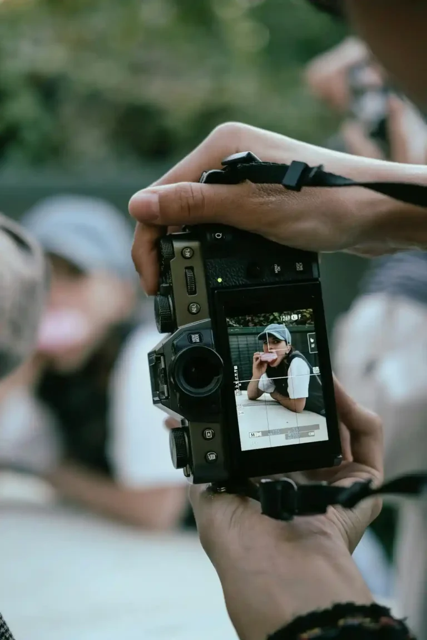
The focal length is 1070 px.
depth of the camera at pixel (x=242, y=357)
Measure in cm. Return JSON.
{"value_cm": 49.1}
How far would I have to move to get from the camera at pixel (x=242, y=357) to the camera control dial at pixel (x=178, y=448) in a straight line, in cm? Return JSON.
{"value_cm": 5.2}
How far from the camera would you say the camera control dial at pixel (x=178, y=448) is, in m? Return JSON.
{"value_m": 0.496}
